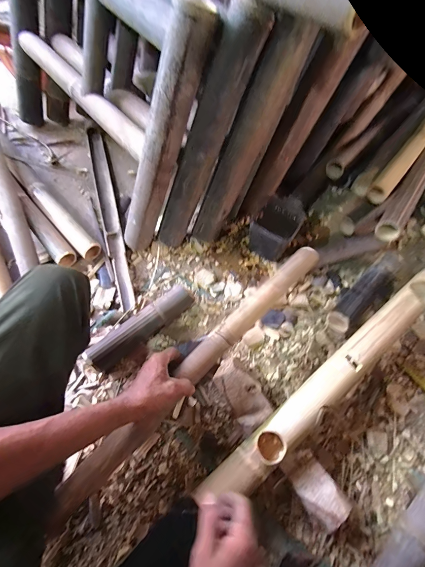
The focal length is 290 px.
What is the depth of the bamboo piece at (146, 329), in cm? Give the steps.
Edge pixels: (92, 365), (187, 289)
Actual size ~ 27.9 cm
Size in pixels = sqrt((187 - 92)**2 + (365 - 289)**2) = 122 px
Depth = focal length * actual size / size in pixels = 290 * 27.9 / 122 = 66.3 cm
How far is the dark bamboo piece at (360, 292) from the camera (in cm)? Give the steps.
Edge pixels: (399, 254), (333, 330)
Actual size ~ 25.1 cm
Size in pixels = sqrt((399 - 333)**2 + (330 - 254)**2) = 101 px
Depth = focal length * actual size / size in pixels = 290 * 25.1 / 101 = 72.1 cm
